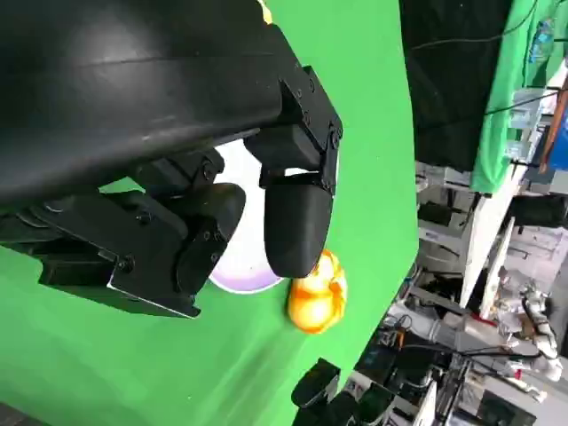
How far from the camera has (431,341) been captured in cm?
255.6

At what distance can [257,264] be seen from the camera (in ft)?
1.199

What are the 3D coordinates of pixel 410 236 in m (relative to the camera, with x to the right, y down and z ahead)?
(0.263, 0.048, 0.756)

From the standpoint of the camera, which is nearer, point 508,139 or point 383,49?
point 383,49

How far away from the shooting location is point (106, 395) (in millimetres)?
263

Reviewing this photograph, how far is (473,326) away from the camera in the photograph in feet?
7.809

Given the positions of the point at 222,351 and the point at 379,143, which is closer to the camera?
the point at 222,351

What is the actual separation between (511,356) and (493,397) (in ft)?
1.577

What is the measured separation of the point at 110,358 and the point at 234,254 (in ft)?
0.431

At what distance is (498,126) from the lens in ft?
2.844

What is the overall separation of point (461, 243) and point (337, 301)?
105.1cm

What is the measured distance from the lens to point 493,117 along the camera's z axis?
856mm

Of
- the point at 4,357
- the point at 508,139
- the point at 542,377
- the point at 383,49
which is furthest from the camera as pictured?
the point at 542,377

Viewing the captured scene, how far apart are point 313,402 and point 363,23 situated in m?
0.425

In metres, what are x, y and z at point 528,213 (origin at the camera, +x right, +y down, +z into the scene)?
(1.971, -0.007, 2.846)

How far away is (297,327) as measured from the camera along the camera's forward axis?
431mm

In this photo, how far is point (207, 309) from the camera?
32.6cm

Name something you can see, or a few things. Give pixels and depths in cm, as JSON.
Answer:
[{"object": "plate", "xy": [244, 280], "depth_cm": 35.1}]
